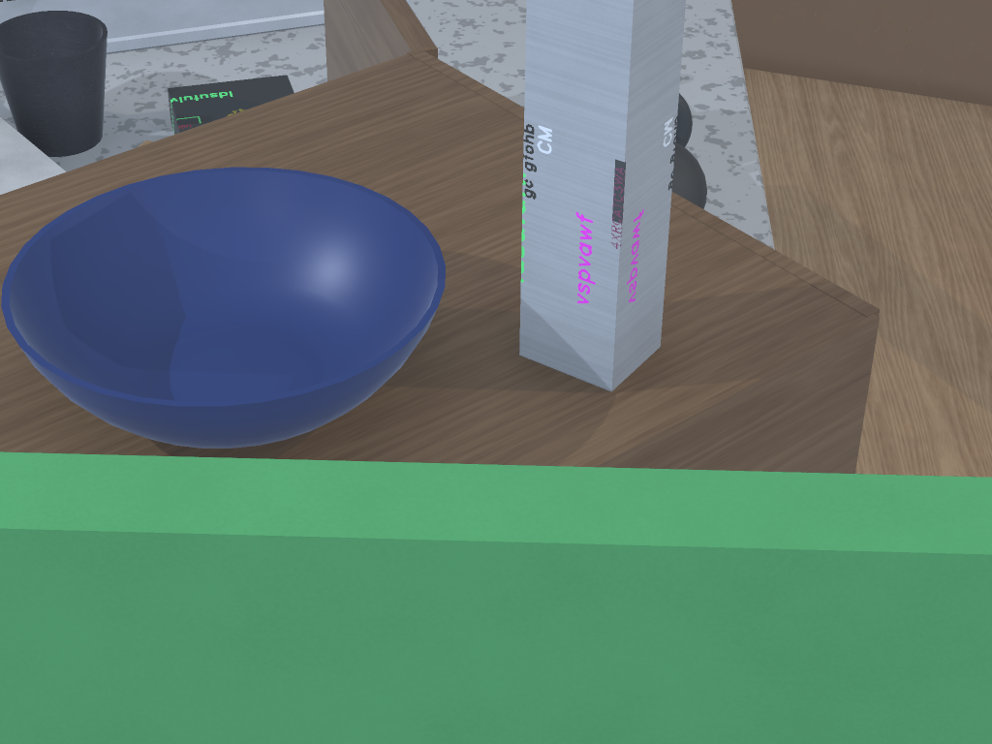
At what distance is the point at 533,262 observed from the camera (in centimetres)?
72.1

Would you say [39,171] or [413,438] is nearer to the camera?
[413,438]

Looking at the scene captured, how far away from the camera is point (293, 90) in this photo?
1.272 metres

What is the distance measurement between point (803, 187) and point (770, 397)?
2.364m

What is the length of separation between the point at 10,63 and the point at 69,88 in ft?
0.132

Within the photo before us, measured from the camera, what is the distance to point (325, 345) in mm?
748

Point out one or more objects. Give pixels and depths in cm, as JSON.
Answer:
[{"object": "bowl", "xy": [225, 302], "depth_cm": 76.8}]

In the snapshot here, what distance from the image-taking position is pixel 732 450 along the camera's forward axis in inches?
29.56

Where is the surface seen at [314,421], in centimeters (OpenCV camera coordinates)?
(-6.5, 1.8, 66.8)

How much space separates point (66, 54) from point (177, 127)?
0.104 metres

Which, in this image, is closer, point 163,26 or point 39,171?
point 39,171

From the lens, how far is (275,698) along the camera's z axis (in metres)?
0.323

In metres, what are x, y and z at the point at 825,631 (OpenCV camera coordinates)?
(0.055, 0.043, 0.310)

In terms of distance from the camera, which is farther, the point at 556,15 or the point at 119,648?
the point at 556,15

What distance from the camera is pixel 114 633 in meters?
0.315

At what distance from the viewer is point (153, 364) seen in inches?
29.03

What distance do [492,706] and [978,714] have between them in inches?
3.31

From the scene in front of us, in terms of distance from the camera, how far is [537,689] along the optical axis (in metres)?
0.320
